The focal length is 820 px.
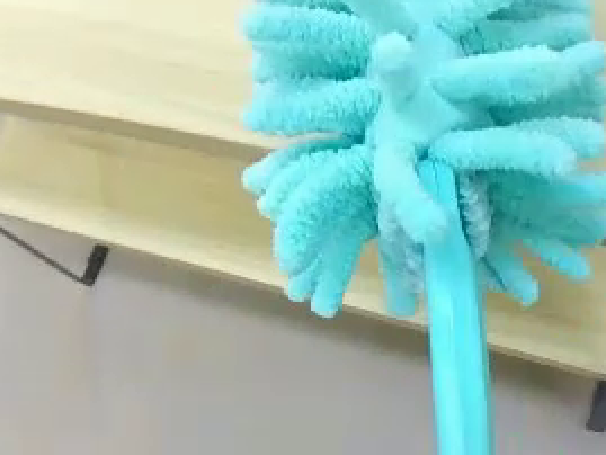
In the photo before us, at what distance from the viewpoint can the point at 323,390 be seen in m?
0.536

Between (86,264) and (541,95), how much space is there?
1.730 ft

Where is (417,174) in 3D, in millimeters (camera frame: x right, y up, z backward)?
(20, 9, -142)

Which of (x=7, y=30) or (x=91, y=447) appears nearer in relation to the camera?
(x=7, y=30)

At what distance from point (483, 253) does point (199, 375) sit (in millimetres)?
440

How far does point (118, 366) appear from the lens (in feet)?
1.910

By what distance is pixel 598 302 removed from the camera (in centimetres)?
35.5

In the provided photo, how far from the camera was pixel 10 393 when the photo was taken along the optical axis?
0.599 m

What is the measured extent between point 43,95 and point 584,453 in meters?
0.387

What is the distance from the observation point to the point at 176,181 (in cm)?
43.6

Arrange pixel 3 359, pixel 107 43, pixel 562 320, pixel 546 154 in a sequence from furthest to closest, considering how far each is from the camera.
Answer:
pixel 3 359
pixel 562 320
pixel 107 43
pixel 546 154

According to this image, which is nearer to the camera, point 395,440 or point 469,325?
point 469,325

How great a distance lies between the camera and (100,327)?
0.597m

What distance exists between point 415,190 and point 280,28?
43 mm

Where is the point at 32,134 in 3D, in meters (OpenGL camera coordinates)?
(-0.163, 0.058, -0.478)

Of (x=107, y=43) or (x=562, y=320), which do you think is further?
(x=562, y=320)

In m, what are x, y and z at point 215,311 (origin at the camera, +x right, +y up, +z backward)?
(-0.063, -0.059, -0.576)

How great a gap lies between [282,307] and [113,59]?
1.090ft

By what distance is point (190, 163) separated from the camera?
17.22 inches

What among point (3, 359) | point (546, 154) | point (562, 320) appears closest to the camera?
point (546, 154)

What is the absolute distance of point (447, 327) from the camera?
0.455 ft

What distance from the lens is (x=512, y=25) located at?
146mm

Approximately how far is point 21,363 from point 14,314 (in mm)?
42
